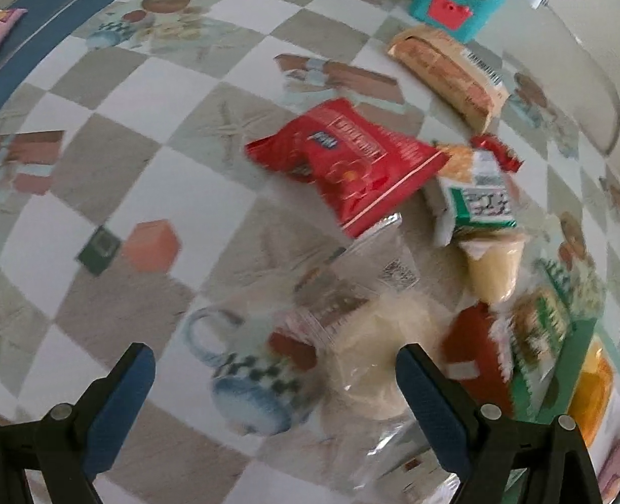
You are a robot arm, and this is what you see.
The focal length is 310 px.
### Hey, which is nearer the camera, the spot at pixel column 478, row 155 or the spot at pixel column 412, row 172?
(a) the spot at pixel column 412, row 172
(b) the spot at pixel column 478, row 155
(a) the spot at pixel column 412, row 172

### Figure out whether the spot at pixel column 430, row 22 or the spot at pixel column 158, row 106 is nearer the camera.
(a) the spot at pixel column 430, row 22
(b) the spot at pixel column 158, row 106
(b) the spot at pixel column 158, row 106

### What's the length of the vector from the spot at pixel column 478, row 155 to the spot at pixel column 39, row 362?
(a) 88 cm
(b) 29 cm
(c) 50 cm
(b) 29 cm

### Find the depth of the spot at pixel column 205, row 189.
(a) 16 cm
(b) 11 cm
(a) 16 cm

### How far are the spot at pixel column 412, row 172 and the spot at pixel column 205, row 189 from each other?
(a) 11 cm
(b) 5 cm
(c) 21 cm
(a) 11 cm

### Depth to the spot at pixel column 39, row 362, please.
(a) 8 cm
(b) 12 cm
(b) 12 cm

